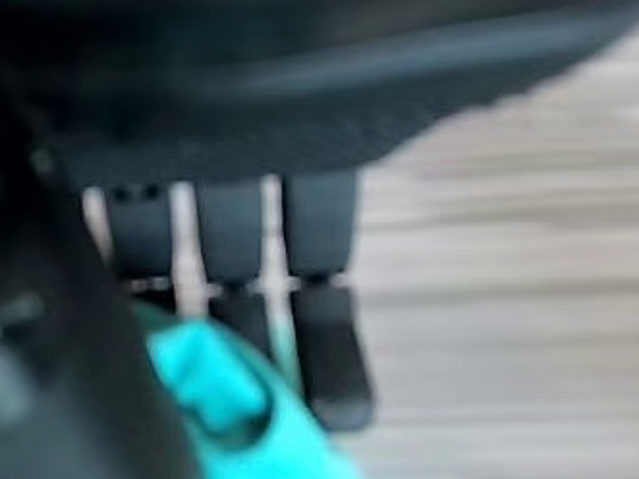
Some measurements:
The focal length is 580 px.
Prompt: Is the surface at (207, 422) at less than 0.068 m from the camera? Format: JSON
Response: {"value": false}

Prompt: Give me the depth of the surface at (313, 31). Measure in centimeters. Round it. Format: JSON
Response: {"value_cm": 5}

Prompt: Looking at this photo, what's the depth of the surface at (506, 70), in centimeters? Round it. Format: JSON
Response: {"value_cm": 6}

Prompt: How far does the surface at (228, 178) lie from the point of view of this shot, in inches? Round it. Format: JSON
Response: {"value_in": 3}

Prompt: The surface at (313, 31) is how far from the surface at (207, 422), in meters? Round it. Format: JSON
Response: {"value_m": 0.10}

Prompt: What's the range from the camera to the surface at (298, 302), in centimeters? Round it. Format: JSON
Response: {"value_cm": 16}

